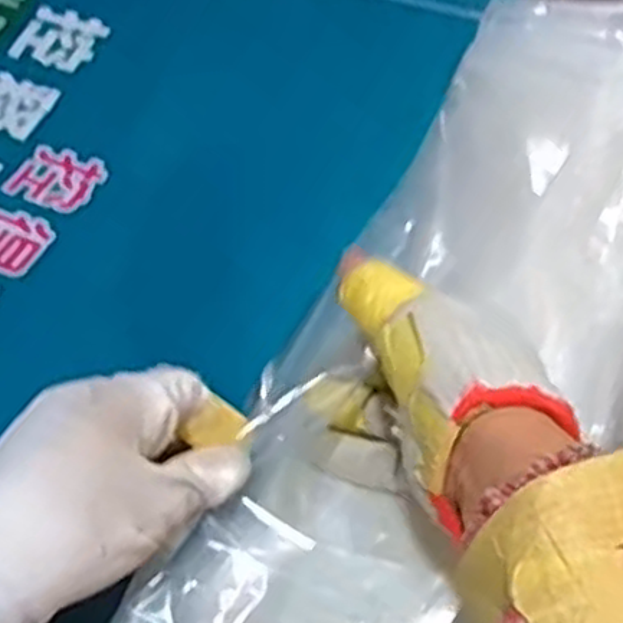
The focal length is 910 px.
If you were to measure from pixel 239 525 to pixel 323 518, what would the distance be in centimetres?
3.6

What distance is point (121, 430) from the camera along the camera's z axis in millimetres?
344

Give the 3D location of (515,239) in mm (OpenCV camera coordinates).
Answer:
(104, -36, 456)

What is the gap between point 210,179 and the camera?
545 mm

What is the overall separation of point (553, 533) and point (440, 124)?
11.69 inches

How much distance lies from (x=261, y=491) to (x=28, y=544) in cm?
10.9

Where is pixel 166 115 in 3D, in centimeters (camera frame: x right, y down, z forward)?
(-8.1, -11.2, 56.7)

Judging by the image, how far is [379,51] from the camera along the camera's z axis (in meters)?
0.55

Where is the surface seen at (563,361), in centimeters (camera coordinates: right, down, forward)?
(12.3, 2.4, 43.0)

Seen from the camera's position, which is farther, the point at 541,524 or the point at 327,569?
the point at 327,569

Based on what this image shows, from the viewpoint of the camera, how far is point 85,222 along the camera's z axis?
535mm

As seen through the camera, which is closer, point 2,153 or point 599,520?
point 599,520

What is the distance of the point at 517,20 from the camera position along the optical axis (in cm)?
54.2

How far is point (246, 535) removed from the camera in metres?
0.39

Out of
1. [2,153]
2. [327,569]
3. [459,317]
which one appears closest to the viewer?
[459,317]

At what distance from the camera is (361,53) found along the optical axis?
1.816 ft

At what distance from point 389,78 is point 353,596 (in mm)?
305

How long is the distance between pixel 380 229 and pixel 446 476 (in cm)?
18.9

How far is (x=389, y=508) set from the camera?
1.301 ft

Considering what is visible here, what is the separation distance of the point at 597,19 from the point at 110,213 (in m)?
0.30

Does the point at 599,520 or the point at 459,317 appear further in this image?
the point at 459,317

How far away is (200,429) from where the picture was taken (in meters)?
0.38

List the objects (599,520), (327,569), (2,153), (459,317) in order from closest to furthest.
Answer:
(599,520)
(459,317)
(327,569)
(2,153)
